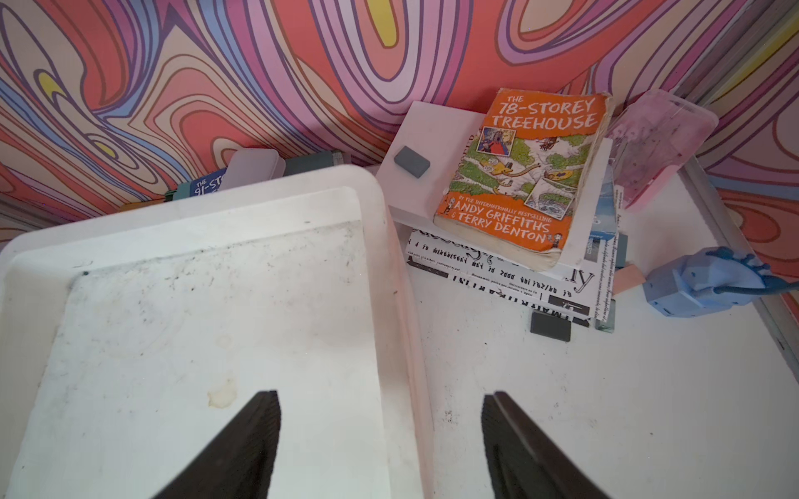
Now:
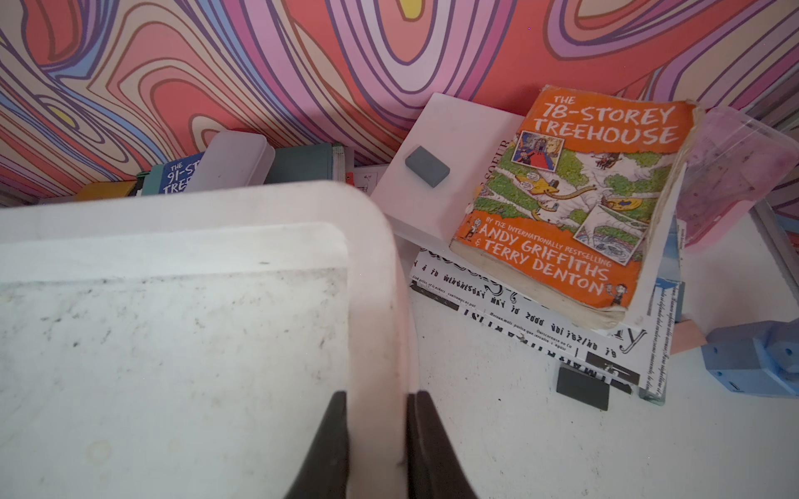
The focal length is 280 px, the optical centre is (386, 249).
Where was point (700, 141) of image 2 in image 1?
[637, 120]
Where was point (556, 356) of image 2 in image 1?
[528, 304]
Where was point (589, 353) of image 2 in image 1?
[551, 296]
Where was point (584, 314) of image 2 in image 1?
[533, 258]
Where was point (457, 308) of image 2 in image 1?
[447, 276]
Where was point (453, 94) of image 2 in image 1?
[429, 100]
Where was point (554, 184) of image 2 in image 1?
[509, 165]
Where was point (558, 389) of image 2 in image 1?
[532, 330]
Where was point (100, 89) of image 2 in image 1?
[138, 124]
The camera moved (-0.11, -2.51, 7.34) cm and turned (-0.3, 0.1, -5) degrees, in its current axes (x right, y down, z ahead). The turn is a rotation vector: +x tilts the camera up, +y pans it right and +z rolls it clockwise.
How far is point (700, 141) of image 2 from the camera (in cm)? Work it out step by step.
In image 1: (637, 120)
Lens distortion: small, but non-square pixels can throw off triangulation
Estimated depth: about 36.1 cm
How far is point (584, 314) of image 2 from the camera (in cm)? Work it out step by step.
In image 1: (533, 258)
Lens distortion: small
With the camera's turn undone = (533, 258) rotated by (0.3, -0.1, 5) degrees = (531, 269)
Shift in x = 531 - 584 = -53 px
Pixels from centre = 531 - 386 = 145 px
Depth = (focal length * move right - pixels from centre * move ahead) / shift = (280 * (-0.11) - 145 * 7.34) / (-53) = (-30.8 - 1064.3) / (-53) = -1095.1 / (-53) = 20.7 cm
